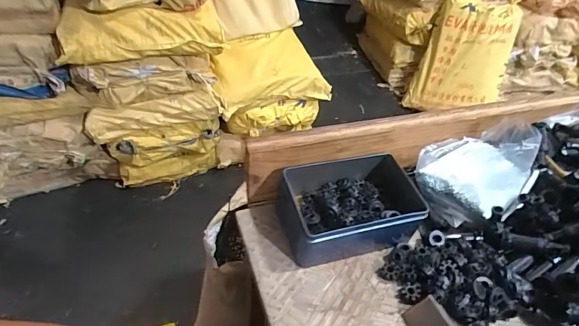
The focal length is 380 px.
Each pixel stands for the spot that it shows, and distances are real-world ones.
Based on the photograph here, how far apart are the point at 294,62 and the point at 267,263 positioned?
1175mm

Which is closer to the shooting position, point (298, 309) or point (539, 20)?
point (298, 309)

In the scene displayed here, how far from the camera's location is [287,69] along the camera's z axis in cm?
142.8

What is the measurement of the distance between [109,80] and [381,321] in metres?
1.088

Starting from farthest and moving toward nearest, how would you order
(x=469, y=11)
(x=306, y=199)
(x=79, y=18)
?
(x=469, y=11) > (x=79, y=18) > (x=306, y=199)

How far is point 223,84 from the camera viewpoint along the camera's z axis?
131.1 cm

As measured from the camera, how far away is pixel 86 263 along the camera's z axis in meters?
1.316

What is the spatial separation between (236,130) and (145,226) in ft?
1.631

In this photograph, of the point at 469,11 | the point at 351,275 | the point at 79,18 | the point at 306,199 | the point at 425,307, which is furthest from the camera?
the point at 469,11

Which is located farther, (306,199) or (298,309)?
(306,199)

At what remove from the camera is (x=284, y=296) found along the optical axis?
39.1 centimetres

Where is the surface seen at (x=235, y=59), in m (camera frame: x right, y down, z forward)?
(-0.197, -0.380, 1.374)

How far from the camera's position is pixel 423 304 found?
1.238 feet

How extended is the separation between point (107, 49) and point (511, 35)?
5.969ft

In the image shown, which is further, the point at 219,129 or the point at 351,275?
the point at 219,129

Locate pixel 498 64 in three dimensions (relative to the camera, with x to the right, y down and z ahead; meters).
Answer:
(1.110, -0.521, 1.997)

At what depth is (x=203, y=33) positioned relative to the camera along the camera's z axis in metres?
1.136

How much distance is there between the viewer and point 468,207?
464mm

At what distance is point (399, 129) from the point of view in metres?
0.467

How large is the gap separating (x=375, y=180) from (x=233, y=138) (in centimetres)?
115.4

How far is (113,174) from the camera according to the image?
1.457 meters

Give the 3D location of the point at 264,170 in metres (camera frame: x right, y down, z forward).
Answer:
(-0.029, 0.009, 0.438)

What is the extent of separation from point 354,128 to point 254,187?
14.0cm
